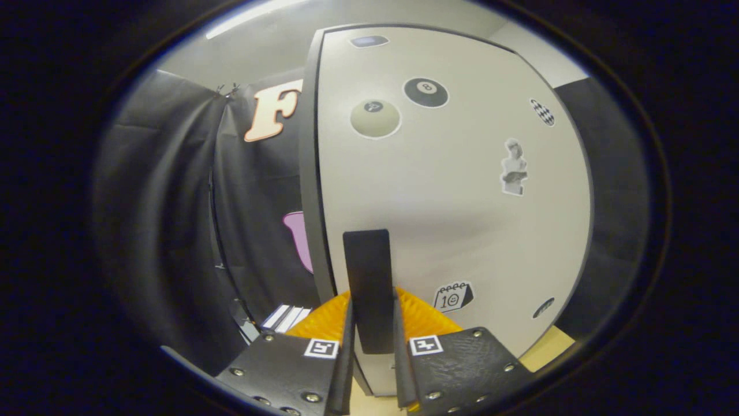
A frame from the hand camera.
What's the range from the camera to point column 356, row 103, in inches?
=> 5.3
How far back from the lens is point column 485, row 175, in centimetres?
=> 13.7
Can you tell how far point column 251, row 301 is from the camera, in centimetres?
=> 65.1
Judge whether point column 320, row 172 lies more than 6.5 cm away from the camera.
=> yes
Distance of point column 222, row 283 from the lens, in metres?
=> 0.632
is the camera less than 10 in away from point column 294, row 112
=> no
